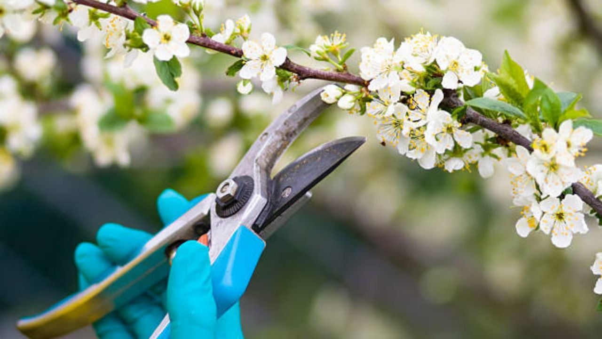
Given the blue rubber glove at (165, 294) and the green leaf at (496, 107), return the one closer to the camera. the green leaf
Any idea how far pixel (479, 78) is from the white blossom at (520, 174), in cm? around 4.7 centimetres
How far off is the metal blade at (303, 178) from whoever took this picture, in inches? around 19.6 inches
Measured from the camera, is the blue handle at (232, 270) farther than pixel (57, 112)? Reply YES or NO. NO
